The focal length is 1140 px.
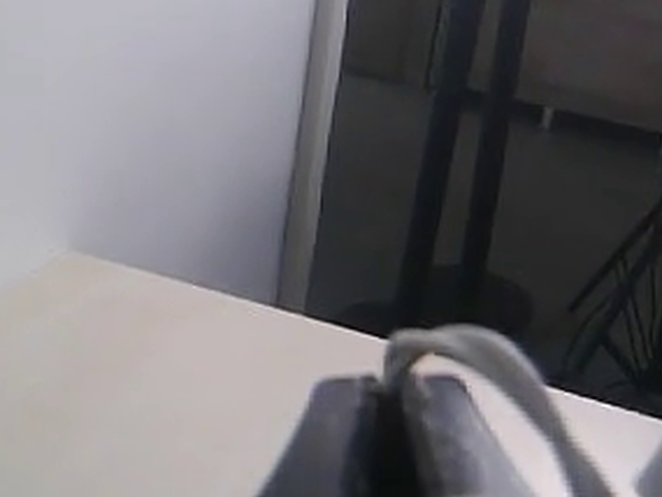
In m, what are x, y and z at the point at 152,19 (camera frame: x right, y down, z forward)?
(-0.160, -0.205, 1.018)

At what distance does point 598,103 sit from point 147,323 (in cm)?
311.1

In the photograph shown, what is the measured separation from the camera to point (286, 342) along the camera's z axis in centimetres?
90.6

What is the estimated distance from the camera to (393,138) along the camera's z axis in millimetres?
3900

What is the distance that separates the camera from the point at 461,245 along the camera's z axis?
297.2 centimetres

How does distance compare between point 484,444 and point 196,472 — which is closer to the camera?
point 484,444

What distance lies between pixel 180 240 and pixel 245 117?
16.9 centimetres

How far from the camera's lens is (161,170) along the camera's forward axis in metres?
1.129

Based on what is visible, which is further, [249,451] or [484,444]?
[249,451]

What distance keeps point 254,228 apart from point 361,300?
1357mm

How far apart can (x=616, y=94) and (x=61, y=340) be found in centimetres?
317.6

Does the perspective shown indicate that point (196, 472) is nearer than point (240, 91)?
Yes

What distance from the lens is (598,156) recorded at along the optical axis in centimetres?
405.8

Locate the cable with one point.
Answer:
(535, 412)

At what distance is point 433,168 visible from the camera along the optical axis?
7.910 ft

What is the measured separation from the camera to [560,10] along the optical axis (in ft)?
12.206

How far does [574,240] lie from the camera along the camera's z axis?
3328 millimetres

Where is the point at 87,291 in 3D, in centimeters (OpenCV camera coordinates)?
(-19.6, 3.4, 93.7)
